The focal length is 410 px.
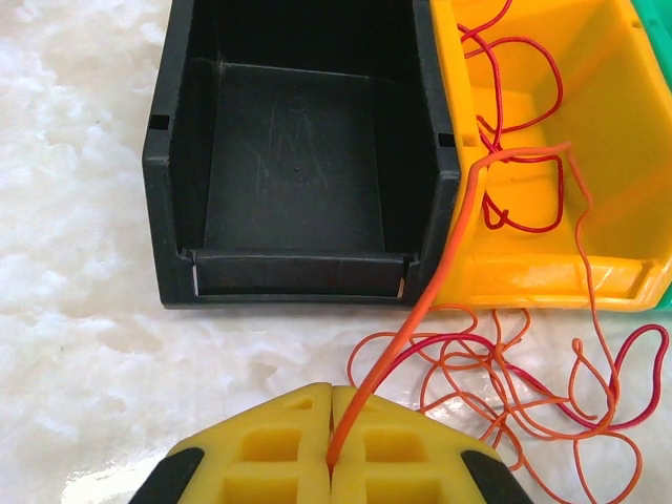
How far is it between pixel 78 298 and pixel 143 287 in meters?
0.030

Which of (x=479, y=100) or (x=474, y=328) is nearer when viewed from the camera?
(x=474, y=328)

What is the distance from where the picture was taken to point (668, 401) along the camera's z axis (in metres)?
0.222

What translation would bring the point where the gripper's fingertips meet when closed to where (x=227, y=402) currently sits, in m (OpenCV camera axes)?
(-0.048, 0.034, 0.097)

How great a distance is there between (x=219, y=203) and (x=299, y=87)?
0.099 m

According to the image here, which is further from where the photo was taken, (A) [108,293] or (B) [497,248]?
(B) [497,248]

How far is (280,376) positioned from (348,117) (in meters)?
0.163

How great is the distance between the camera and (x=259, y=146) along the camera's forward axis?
0.804 ft

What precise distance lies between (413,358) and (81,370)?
158 mm

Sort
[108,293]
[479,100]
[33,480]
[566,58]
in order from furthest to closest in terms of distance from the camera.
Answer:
[479,100] → [566,58] → [108,293] → [33,480]

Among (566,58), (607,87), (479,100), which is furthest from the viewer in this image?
(479,100)

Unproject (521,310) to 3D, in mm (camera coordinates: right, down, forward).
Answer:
(108, 31, 230)

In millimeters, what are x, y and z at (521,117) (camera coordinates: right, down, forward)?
(134, -96, 285)

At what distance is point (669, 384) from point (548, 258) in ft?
0.381

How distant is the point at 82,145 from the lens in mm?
231

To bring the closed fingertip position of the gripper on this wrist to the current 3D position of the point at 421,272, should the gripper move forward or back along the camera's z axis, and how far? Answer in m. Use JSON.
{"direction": "forward", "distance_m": 0.087}

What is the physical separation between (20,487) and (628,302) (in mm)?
287

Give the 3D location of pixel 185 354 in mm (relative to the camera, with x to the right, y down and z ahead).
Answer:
(-68, 47, 196)

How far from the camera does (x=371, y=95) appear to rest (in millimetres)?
272

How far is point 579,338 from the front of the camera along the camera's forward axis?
0.229 m

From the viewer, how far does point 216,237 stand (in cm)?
21.8

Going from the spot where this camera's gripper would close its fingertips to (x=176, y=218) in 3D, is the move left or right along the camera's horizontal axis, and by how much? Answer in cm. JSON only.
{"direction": "left", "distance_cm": 6.0}

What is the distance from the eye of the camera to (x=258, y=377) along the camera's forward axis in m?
0.197

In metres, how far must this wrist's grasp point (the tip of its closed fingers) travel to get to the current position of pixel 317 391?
0.010

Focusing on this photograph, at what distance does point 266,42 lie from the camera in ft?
0.830

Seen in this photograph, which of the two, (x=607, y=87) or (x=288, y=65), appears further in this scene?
(x=288, y=65)

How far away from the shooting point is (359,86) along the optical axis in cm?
27.4
